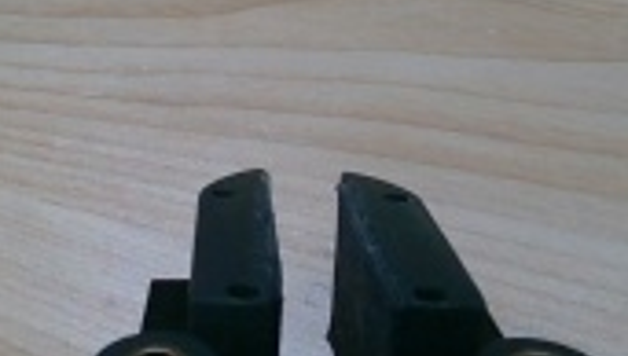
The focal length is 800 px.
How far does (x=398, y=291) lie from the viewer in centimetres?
7.7

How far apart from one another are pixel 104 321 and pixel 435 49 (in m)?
0.096

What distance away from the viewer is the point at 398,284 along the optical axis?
0.079 m

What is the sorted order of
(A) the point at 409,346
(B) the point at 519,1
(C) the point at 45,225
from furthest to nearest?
(B) the point at 519,1 → (C) the point at 45,225 → (A) the point at 409,346

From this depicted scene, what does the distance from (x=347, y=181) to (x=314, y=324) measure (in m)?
0.045

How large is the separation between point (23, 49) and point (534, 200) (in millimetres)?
127

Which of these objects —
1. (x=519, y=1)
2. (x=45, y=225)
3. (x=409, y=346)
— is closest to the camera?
(x=409, y=346)

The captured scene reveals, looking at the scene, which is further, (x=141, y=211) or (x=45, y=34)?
(x=45, y=34)

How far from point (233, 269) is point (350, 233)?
0.019 meters

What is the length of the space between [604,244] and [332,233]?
0.049 metres

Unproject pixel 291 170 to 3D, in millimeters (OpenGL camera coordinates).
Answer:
(-5, 1, -165)

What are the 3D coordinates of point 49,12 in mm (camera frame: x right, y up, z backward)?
(-70, 43, -206)

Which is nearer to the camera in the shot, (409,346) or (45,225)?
(409,346)

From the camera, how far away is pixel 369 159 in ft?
0.542

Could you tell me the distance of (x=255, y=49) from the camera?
19.0 cm

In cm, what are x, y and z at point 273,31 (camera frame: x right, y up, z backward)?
(-1.0, 3.5, -19.4)

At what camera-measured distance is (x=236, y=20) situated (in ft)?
0.649

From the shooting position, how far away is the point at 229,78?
18.4cm

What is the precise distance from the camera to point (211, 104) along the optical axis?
17.9 centimetres

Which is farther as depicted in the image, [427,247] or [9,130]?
[9,130]

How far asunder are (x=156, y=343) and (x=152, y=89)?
119 mm

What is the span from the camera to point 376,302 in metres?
0.081

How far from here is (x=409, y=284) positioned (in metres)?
0.079
